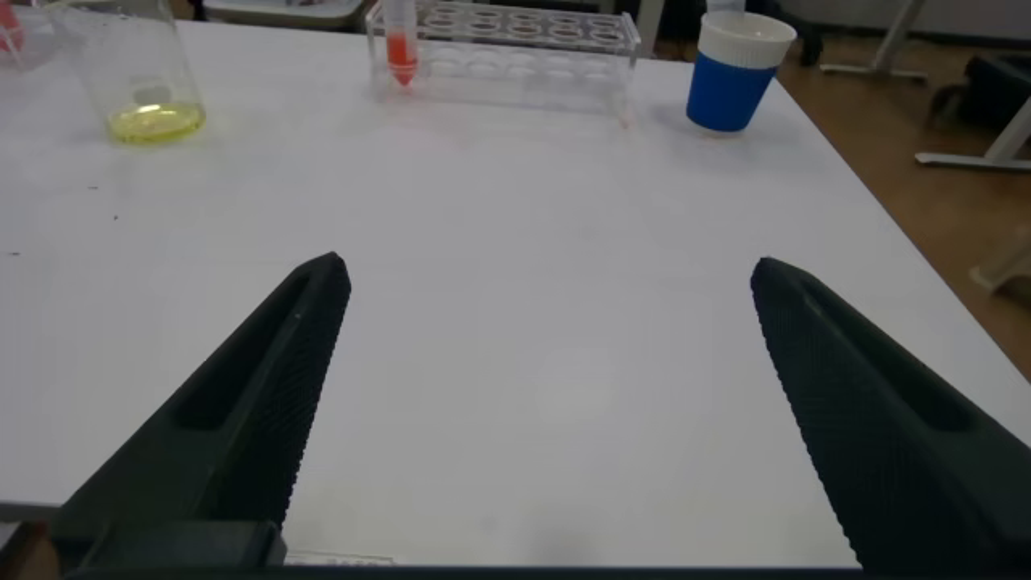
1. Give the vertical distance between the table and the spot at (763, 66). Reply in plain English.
It's 7.1 cm up.
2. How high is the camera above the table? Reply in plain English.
It's 22.6 cm up.
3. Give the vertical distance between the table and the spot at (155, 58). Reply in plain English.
Its height is 6.5 cm.
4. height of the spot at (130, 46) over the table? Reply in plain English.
It's 7.6 cm up.
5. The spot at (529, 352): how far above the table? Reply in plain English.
Its height is 0.0 cm.
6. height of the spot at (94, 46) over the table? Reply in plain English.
It's 7.7 cm up.
